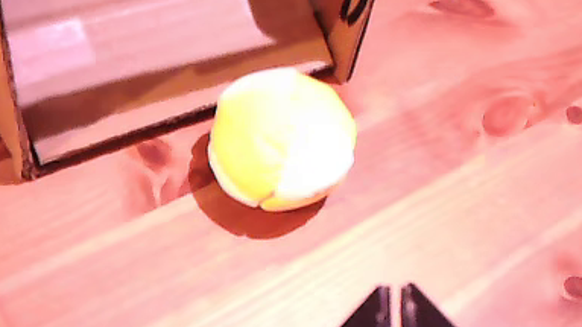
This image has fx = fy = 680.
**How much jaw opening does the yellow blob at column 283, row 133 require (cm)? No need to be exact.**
Approx. 5 centimeters

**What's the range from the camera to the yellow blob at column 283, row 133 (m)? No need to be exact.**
Approx. 0.25 meters

